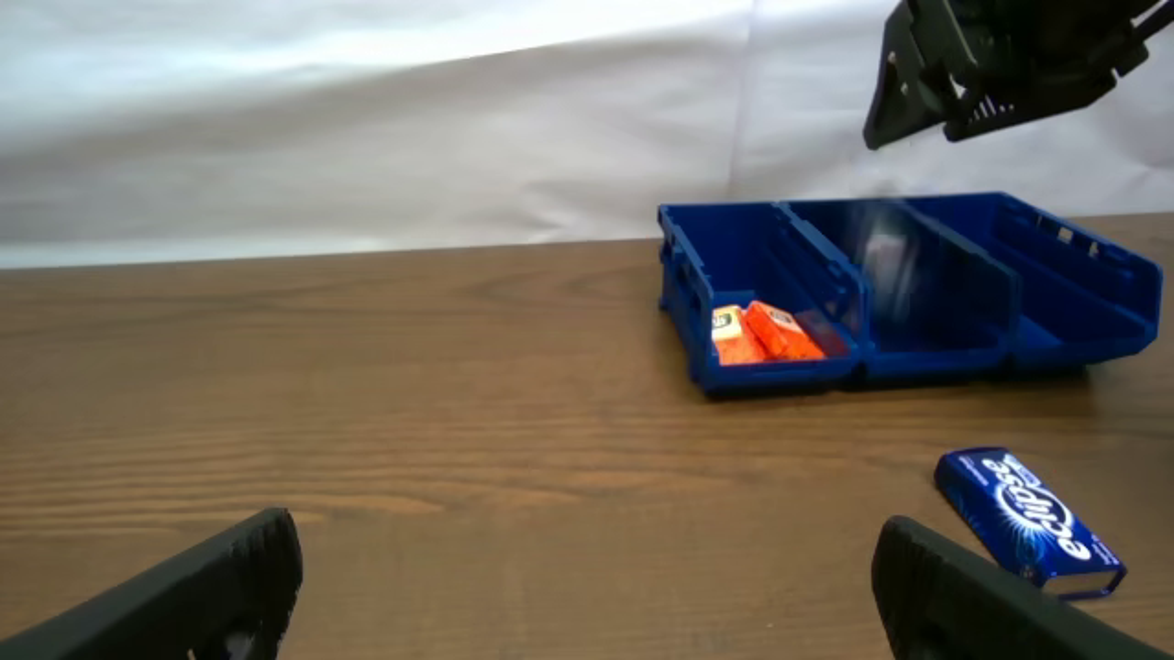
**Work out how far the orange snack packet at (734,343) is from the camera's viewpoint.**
39.0 cm

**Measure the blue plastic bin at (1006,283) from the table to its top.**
8.9 cm

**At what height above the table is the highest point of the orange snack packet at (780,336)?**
4.8 cm

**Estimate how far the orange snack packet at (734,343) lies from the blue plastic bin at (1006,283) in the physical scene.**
17.0 cm

